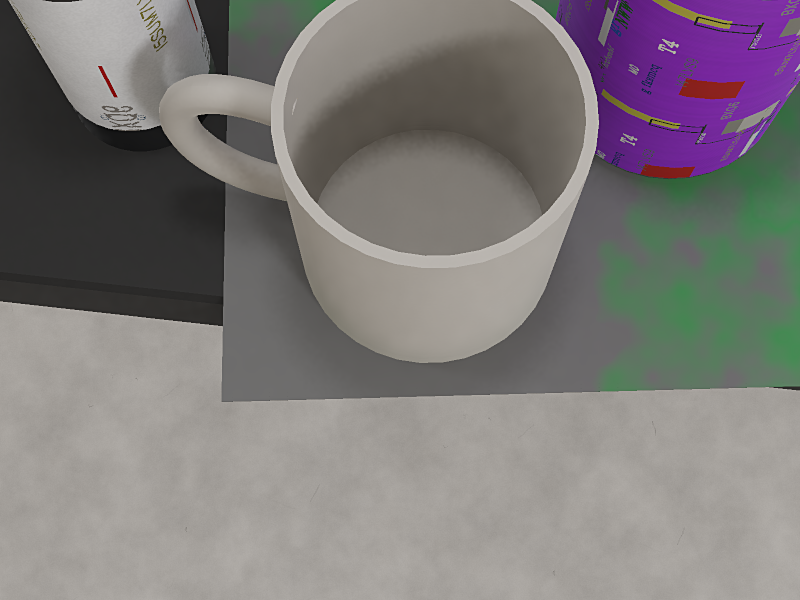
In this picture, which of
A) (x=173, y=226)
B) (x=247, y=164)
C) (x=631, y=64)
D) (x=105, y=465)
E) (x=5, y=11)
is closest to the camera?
(x=631, y=64)

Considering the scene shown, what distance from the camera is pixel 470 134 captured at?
360 millimetres

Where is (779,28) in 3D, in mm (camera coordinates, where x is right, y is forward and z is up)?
(90, 273, 64)

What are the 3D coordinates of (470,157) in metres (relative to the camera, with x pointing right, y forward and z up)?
(0.022, 0.359, 0.044)

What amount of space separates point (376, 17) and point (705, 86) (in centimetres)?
8.7

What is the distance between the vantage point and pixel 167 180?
0.36 metres

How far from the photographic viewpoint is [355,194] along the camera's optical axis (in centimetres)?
35.6

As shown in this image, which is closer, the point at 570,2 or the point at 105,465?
the point at 570,2

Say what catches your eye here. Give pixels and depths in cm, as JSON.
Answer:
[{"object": "mug", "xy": [414, 163], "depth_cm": 35.9}]

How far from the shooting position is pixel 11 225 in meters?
0.36

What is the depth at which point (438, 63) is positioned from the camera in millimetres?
322

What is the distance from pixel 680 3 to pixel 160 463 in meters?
0.98

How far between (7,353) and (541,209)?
96.7 centimetres

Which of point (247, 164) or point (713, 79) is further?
point (247, 164)

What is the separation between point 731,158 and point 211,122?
16.3cm

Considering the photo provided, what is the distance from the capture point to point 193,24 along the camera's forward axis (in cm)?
33.1

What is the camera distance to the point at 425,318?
0.30 metres

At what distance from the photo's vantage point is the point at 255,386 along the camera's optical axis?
34.2cm
